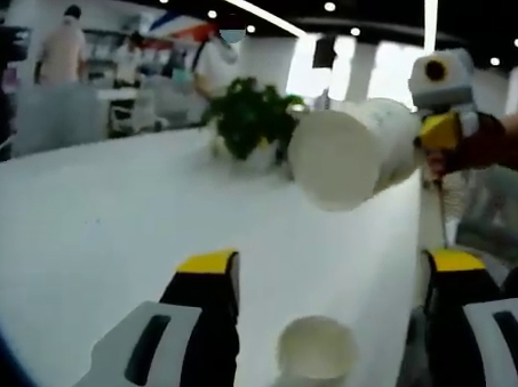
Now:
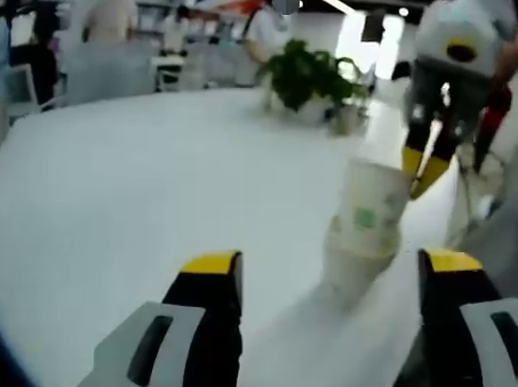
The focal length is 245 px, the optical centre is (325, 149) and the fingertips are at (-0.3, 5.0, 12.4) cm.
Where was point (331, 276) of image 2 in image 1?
[297, 371]
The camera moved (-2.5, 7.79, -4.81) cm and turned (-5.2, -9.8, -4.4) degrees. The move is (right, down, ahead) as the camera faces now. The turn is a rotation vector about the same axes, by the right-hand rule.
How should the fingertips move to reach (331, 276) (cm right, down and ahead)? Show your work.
Match in image 1: (297, 371)
Lens distortion: too large to triangulate
Depth by eye ~ 22.8 cm
Right of the camera ~ 0.6 cm
Down from the camera ~ 13.1 cm
From the fingertips = (right, down, depth) - fingertips = (0.6, 13.1, 22.8) - (-0.3, 5.0, 12.4) = (0.9, 8.1, 10.4) cm
Is that point where the fingertips would close? no
